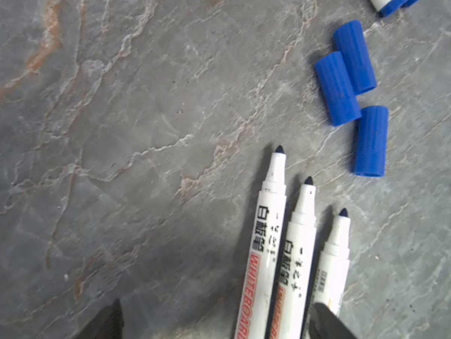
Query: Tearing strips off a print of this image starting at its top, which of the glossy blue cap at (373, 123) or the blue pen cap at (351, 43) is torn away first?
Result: the blue pen cap
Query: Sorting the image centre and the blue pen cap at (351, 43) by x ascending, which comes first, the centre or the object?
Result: the centre
